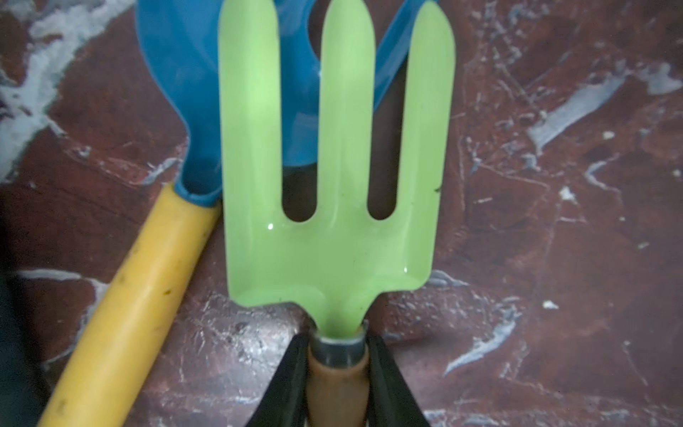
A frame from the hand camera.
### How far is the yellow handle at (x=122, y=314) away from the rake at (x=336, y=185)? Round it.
I'd say 8 cm.

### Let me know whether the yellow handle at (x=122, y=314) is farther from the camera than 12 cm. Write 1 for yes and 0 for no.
0

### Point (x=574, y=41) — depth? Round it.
I'd estimate 8 cm.

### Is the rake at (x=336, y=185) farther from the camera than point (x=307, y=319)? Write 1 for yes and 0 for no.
0

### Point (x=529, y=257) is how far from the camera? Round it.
Somewhere near 9 cm.

